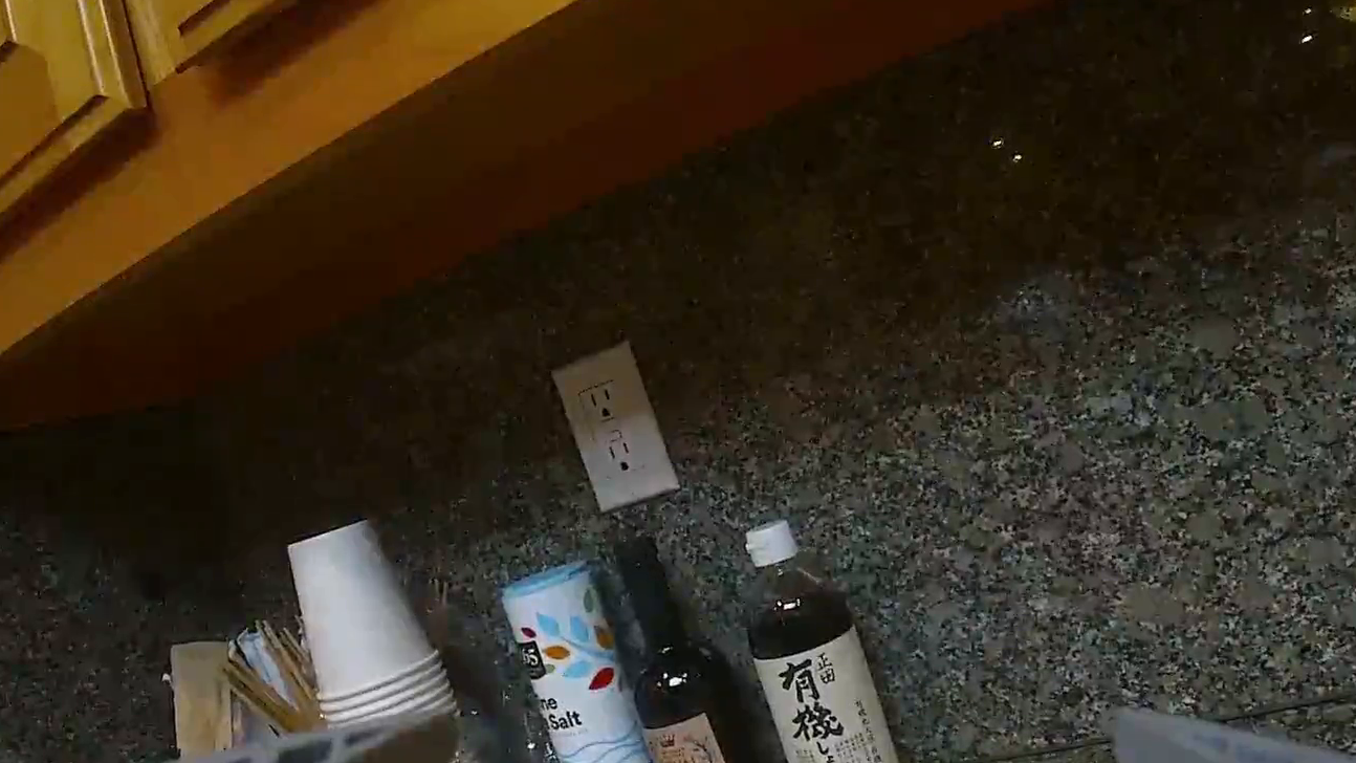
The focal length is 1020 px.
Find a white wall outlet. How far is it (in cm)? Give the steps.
Position in the image: (600, 392)
Edge pixels: (589, 355), (640, 499)
Size in the image = √((640 - 589)² + (499 - 355)²) = 153 px
Physical size ≈ 11.1 cm
Depth = focal length × physical size / size in the image = 1020 × 11.1 / 153 = 74.0 cm
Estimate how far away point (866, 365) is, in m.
0.664
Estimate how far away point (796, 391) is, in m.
0.684
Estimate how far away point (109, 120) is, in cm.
47.2
